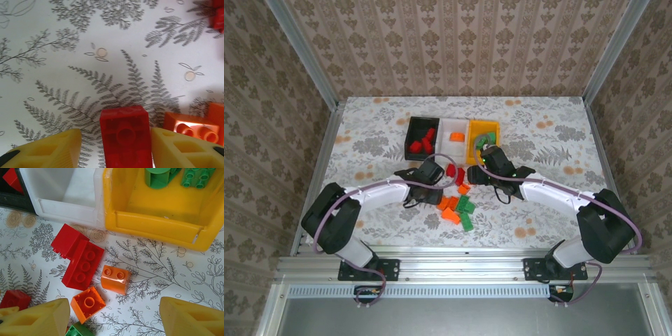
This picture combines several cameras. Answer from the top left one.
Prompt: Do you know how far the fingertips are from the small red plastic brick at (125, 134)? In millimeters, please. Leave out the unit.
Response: 8

